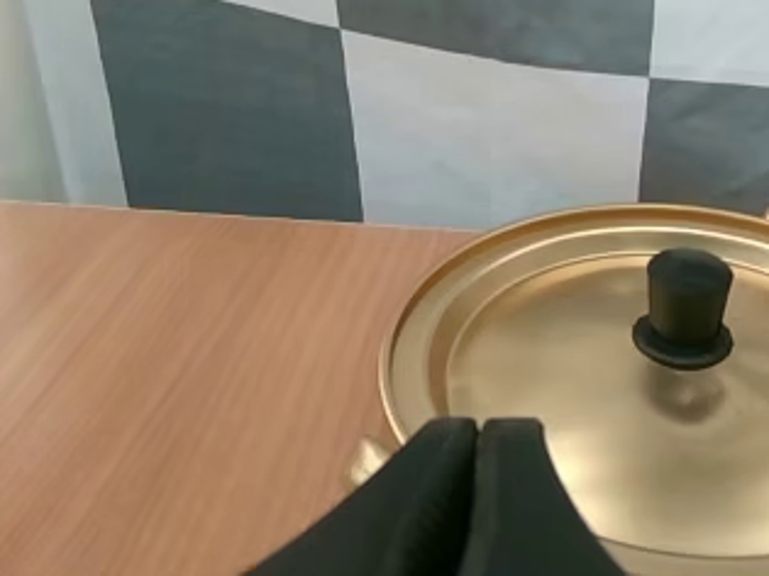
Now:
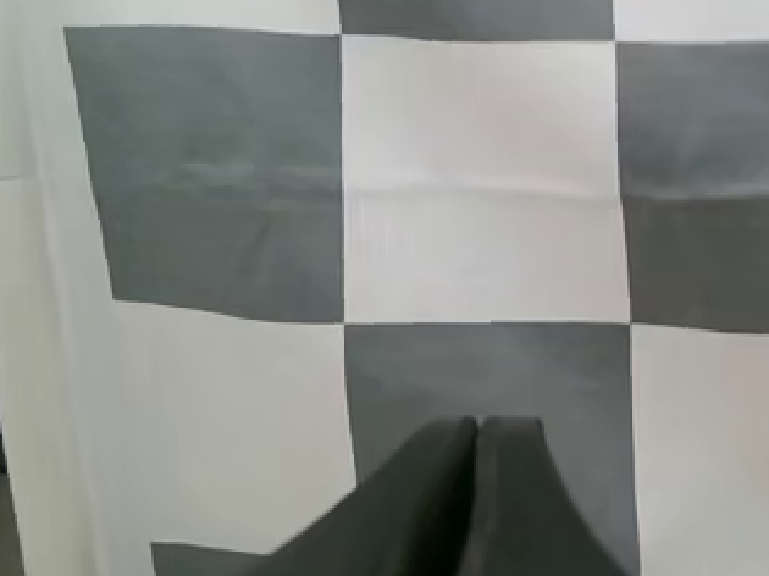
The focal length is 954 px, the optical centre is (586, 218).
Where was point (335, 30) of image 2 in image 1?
out of view
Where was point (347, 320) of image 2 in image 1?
out of view
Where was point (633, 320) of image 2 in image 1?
out of view
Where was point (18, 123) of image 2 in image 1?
out of view
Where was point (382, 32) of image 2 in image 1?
out of view
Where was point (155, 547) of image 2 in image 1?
out of view
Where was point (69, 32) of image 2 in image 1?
out of view
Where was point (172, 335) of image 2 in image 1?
out of view
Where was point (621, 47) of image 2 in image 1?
out of view
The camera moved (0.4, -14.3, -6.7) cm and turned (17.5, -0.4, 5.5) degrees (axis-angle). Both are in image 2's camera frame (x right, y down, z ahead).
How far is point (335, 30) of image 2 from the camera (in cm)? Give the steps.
Same point in image 1: out of view, so can't triangulate
Depth ≈ 51.0 cm
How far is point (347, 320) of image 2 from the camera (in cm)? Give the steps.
Same point in image 1: out of view, so can't triangulate
Depth ≈ 51.1 cm
